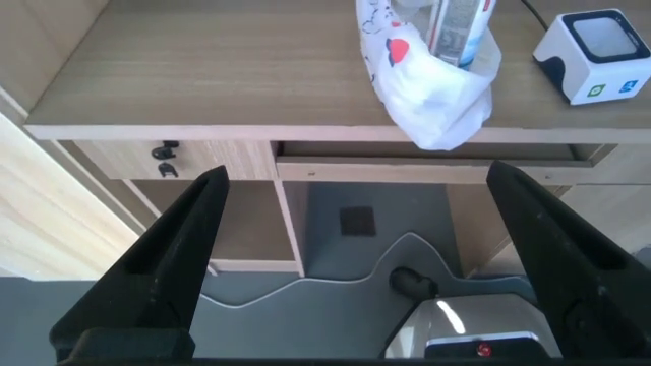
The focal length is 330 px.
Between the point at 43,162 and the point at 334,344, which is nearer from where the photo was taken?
the point at 43,162

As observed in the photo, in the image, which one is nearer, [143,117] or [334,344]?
[143,117]

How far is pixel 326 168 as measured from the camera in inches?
20.04

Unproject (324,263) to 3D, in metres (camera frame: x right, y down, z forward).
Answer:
(0.005, 0.219, 1.009)

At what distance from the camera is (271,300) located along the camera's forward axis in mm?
956

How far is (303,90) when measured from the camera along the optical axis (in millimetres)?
446

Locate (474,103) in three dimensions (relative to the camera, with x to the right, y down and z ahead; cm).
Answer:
(17.4, -10.2, 38.2)

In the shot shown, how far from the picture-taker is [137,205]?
639 millimetres

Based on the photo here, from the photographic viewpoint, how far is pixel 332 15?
54.3cm

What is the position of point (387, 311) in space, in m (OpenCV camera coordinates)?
(0.178, 0.336, 0.933)

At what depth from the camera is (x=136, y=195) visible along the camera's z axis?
0.620 metres

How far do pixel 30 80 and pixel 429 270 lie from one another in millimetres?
973

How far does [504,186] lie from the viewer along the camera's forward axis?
0.118 meters

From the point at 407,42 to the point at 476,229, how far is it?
69.8cm

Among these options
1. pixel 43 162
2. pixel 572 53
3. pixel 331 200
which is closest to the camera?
pixel 572 53

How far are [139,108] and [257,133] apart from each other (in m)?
0.161

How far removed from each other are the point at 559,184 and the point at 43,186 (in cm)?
84.0

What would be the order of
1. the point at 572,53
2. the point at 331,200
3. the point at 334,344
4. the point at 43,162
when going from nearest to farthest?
the point at 572,53
the point at 43,162
the point at 334,344
the point at 331,200

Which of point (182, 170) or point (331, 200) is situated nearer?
point (182, 170)

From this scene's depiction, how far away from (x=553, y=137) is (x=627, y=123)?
3.57 inches

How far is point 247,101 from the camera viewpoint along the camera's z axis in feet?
1.431

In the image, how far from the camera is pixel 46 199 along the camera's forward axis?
0.575m

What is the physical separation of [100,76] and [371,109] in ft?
1.260
